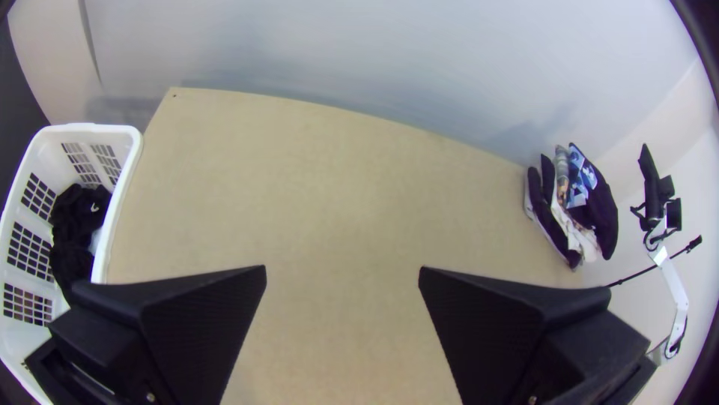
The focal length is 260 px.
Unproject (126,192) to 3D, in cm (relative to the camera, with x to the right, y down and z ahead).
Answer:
(-34.6, -2.4, 30.9)

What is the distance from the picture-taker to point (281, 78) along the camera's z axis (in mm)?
560

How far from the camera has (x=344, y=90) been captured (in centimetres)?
59.4

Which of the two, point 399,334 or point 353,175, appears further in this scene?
point 353,175

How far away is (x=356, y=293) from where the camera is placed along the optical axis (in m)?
0.357

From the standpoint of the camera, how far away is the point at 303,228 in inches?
14.83

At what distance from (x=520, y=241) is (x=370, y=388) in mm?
476

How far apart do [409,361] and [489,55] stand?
2.139 feet

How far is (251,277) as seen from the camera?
0.299 feet

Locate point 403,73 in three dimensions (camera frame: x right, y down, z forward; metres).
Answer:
(0.147, -0.316, 0.544)

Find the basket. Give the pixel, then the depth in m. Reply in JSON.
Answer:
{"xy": [123, 188], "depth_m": 0.303}

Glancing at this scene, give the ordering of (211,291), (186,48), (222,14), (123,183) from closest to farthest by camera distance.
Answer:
1. (211,291)
2. (123,183)
3. (222,14)
4. (186,48)

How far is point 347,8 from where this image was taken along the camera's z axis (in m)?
0.404

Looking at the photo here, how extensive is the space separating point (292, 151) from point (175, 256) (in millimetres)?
255

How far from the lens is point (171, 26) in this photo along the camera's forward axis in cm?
38.7

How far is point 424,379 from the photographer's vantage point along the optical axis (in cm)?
32.3

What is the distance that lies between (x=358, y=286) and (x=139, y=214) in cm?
35.2

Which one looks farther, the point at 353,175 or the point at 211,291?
the point at 353,175
